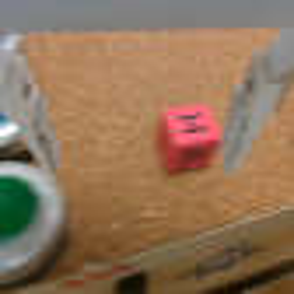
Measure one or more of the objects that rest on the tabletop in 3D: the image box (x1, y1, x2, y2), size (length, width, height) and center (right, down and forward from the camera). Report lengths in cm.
- red letter cube: [158, 105, 220, 172], [3.7, 3.4, 3.6], [2.9, -0.5, 27.1] cm

